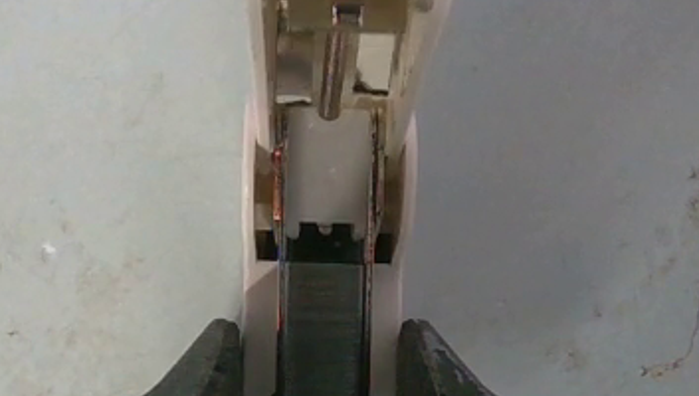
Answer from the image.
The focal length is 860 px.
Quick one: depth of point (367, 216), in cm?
13.4 cm
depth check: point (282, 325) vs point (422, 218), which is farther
point (422, 218)
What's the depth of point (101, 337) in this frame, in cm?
15.0 cm
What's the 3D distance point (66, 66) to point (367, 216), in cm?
6.4 cm
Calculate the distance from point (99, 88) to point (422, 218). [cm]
6.3 cm
